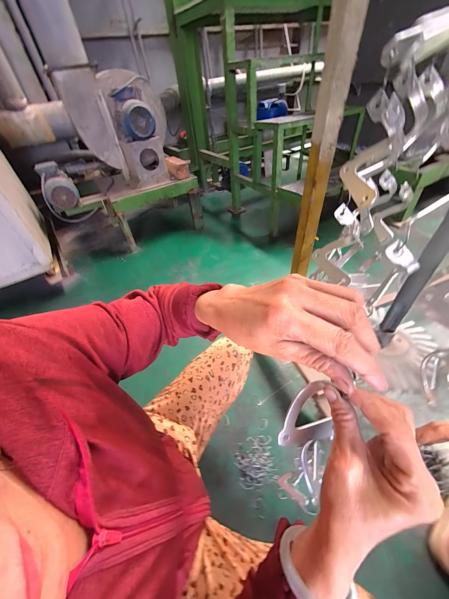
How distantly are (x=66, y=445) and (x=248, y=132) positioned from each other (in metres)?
1.648

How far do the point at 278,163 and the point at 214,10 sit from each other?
3.079 feet

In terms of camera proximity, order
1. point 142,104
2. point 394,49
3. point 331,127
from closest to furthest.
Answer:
1. point 394,49
2. point 331,127
3. point 142,104

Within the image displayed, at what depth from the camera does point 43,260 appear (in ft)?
3.707

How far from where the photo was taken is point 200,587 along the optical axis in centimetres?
34.3

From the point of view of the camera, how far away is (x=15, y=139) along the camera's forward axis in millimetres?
1365

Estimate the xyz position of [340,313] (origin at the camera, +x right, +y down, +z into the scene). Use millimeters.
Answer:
(78, 9, 155)

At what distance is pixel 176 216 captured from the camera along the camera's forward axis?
193.7 centimetres

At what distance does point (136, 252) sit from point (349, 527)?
5.462 ft

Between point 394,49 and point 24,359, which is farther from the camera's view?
point 394,49

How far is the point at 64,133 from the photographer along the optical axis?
1.520 metres

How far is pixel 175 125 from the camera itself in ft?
6.498

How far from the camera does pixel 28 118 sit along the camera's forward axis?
130.1 cm

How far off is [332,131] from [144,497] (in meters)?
0.546

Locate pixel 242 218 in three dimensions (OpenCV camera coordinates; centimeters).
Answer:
(13.5, -62.8, 178.3)

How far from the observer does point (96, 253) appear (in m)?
1.613

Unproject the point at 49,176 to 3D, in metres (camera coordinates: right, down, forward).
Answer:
(-0.904, -0.636, 1.196)

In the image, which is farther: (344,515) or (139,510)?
(139,510)

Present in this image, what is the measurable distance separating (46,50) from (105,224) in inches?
38.00

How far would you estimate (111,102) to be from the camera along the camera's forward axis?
3.984ft

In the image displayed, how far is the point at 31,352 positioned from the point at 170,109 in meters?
2.252

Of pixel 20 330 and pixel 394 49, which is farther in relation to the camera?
pixel 394 49

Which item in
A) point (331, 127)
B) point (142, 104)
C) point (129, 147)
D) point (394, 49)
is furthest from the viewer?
point (129, 147)
